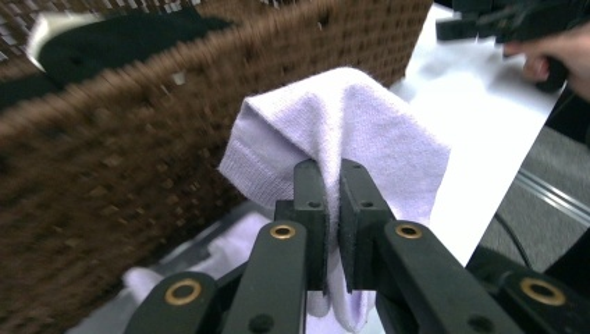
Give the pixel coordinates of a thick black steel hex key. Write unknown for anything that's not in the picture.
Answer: unknown
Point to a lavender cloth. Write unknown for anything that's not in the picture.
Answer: (348, 132)
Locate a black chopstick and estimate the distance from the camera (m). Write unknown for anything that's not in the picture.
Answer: unknown
